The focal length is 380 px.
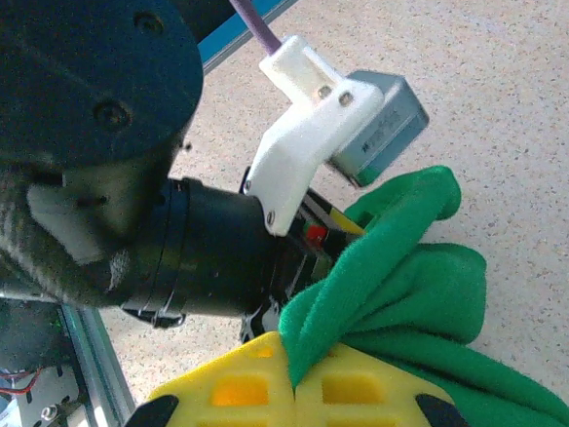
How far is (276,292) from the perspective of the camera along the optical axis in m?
0.155

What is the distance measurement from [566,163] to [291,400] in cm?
37.1

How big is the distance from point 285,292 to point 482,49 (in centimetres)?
41.7

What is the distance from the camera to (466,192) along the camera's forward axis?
1.145ft

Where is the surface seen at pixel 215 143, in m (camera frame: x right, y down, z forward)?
(-0.090, -0.092, 0.504)

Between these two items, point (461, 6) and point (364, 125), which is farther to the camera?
point (461, 6)

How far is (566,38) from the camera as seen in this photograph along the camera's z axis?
39.1 centimetres

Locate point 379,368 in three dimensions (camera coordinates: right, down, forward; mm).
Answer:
(18, 29, 72)

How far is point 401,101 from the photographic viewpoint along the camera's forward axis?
0.148 metres

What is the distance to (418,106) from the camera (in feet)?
0.500

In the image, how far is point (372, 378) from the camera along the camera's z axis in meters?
0.070

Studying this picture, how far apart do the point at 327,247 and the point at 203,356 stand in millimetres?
258

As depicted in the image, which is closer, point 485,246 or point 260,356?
point 260,356

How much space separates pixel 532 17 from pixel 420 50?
123mm

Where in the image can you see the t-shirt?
(396, 256)

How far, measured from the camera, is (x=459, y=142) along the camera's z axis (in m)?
0.377

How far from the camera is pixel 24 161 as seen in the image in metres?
0.063

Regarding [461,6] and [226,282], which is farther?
[461,6]
